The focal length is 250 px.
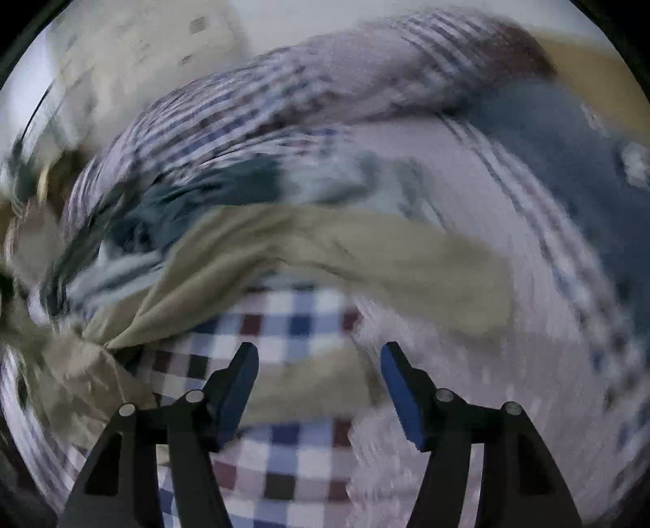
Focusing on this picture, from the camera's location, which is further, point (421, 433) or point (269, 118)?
point (269, 118)

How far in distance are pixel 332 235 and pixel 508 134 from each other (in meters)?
0.462

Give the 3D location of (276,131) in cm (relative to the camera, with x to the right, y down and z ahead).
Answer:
(-10.3, -35.1, 50.3)

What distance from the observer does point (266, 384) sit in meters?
0.173

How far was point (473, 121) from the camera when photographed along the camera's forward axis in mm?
420

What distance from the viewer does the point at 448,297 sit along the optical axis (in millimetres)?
182

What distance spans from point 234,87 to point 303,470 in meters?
0.713

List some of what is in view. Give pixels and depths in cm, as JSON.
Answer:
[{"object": "beige garment", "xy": [365, 252], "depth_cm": 21.4}, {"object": "checked sheet", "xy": [292, 321], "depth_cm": 20.4}]

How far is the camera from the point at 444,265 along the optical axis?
0.197 meters

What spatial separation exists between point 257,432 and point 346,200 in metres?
0.234

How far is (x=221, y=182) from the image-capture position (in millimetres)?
255

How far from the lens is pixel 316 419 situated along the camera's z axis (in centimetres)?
14.8

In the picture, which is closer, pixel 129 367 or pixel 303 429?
pixel 303 429

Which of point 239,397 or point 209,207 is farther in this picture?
point 209,207

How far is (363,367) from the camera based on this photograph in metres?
0.164

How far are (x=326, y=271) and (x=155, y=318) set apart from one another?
6.72 inches

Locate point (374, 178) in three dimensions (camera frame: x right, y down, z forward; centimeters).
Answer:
(6.0, -11.7, 26.3)

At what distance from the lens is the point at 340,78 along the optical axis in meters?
0.421
